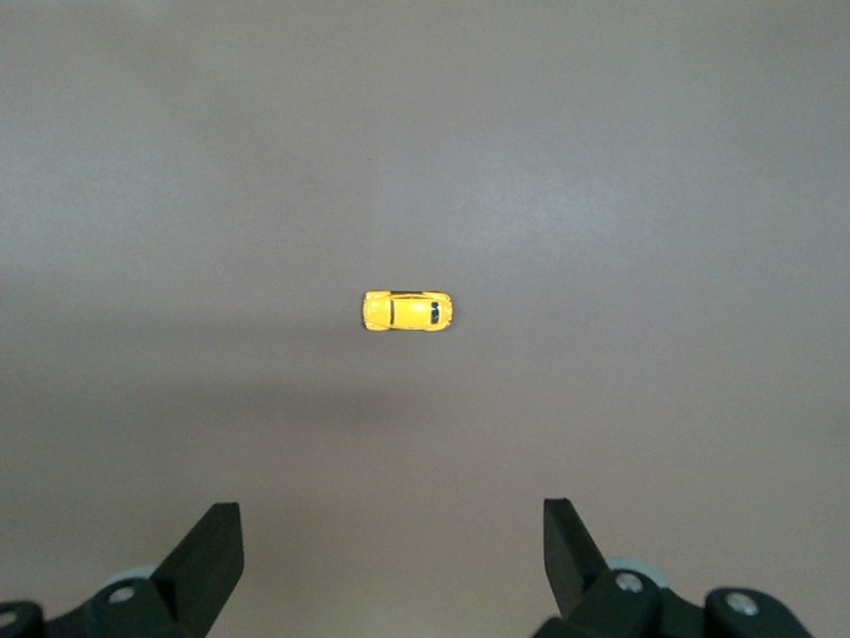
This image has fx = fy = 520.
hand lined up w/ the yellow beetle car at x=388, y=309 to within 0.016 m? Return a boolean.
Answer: false
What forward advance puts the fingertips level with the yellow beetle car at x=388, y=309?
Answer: It's 43.1 cm.
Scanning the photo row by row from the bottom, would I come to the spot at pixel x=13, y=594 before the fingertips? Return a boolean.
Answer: True.
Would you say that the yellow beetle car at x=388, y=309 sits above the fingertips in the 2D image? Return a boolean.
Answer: True.
